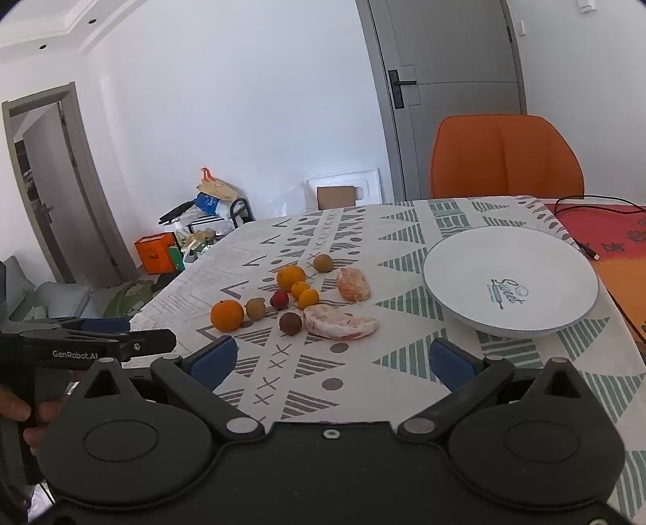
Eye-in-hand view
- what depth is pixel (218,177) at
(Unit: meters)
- 1.995 m
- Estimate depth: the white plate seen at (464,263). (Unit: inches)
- 13.8 in
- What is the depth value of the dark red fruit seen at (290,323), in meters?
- 0.327 m
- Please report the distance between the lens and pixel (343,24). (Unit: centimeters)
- 131.9 cm
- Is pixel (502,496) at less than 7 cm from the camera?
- yes
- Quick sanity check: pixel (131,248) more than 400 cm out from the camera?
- no
